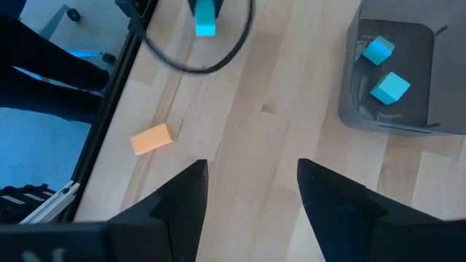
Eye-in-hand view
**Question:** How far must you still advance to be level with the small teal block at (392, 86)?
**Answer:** Roughly 0.227 m

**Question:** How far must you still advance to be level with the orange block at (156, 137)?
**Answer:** Roughly 0.246 m

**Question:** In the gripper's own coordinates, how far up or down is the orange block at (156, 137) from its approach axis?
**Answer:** 0.085 m down

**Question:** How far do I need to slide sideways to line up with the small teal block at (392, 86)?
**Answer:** 0.209 m to the right

